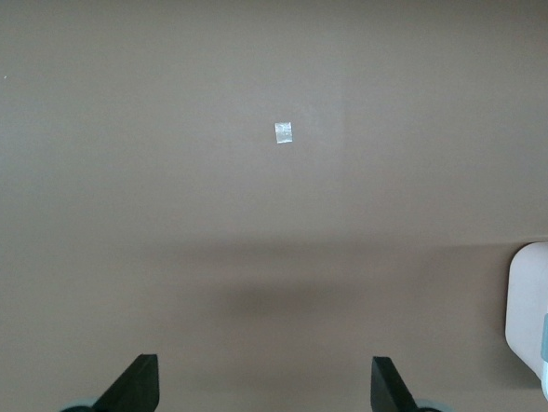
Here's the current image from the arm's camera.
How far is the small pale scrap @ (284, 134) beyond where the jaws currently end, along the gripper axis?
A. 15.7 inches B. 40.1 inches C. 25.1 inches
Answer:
A
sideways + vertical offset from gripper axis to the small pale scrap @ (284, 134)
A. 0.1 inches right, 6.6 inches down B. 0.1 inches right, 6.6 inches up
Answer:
B
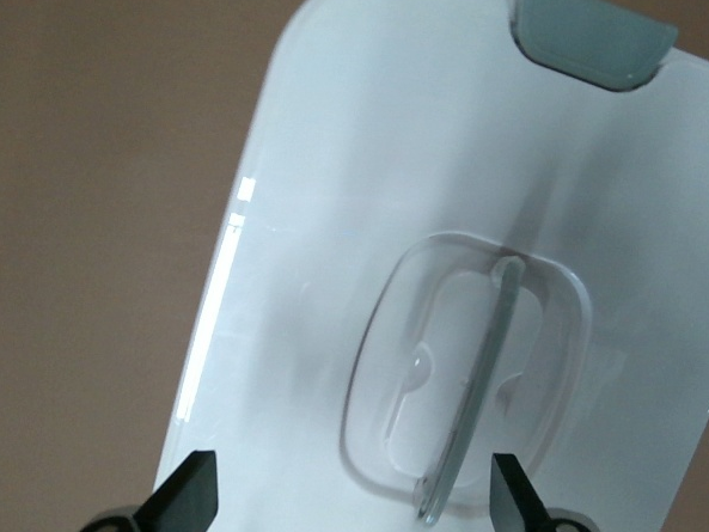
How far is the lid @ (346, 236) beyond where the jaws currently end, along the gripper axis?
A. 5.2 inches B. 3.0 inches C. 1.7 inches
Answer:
C
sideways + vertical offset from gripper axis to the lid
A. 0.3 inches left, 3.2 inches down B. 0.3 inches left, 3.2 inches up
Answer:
B
